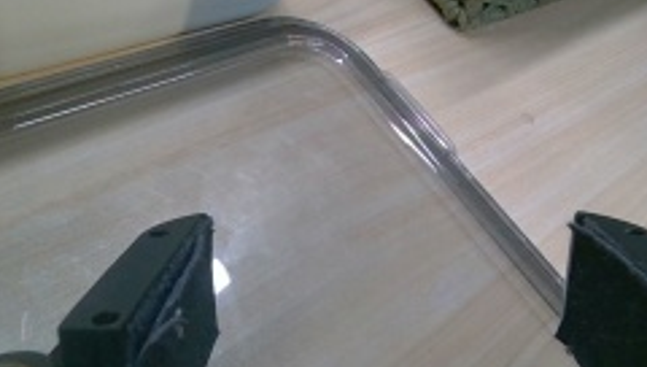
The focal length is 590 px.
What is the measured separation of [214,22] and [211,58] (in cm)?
1.3

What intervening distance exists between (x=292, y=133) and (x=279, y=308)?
62 mm

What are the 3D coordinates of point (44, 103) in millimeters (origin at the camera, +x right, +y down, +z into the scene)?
(-77, -22, 165)

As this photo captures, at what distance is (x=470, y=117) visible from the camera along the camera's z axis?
0.765 feet

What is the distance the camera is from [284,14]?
0.743ft

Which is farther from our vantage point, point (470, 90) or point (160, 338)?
point (470, 90)

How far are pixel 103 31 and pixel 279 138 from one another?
60 millimetres

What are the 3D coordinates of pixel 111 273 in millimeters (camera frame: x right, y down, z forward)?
(-29, 12, 79)

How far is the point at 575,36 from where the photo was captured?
29.8 cm

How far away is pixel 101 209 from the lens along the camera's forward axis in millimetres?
155

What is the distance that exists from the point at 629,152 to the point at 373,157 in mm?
136

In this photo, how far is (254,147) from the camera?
184mm

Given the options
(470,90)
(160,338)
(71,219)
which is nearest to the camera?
(160,338)

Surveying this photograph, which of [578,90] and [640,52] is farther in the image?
[640,52]

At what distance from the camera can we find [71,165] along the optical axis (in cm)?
15.8

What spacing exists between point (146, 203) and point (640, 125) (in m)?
0.23

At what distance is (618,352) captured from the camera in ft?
0.27

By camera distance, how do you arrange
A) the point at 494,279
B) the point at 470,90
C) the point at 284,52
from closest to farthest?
the point at 494,279, the point at 284,52, the point at 470,90

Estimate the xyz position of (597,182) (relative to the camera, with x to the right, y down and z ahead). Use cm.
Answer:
(11.4, -0.1, 24.1)

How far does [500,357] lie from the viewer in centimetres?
17.4

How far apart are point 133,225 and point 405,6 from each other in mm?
160

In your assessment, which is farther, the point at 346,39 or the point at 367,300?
the point at 346,39

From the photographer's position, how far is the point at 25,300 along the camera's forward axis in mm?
136
